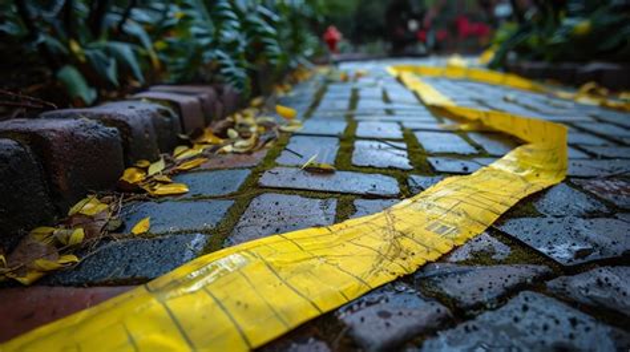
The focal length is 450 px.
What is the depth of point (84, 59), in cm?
82.8
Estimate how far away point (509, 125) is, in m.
0.87
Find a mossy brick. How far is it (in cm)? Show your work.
Pixel: (125, 125)
Edge pixels: (44, 113), (166, 150)
Size in pixels = √((166 − 44)² + (150 − 113)²) = 127 px
Actual size ≈ 18.3 cm
Depth = focal length × actual size ÷ size in pixels = 450 × 18.3 ÷ 127 = 64.8 cm
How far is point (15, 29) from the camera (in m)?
0.81
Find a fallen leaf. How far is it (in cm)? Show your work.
Pixel: (169, 189)
Edge pixels: (149, 190), (188, 187)
Size in pixels = √((188 − 149)² + (190 − 187)²) = 39 px
Actual size ≈ 5.2 cm
Depth = focal length × actual size ÷ size in pixels = 450 × 5.2 ÷ 39 = 60.0 cm
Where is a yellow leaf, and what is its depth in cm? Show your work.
Pixel: (88, 206)
Edge pixels: (68, 211), (106, 205)
Size in pixels = √((106 − 68)² + (211 − 205)²) = 38 px
Actual size ≈ 4.6 cm
Depth = focal length × actual size ÷ size in pixels = 450 × 4.6 ÷ 38 = 54.5 cm
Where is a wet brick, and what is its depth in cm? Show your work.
Pixel: (132, 261)
Edge pixels: (41, 282), (205, 243)
Size in pixels = √((205 − 41)² + (282 − 243)²) = 169 px
Actual size ≈ 16.7 cm
Depth = focal length × actual size ÷ size in pixels = 450 × 16.7 ÷ 169 = 44.5 cm
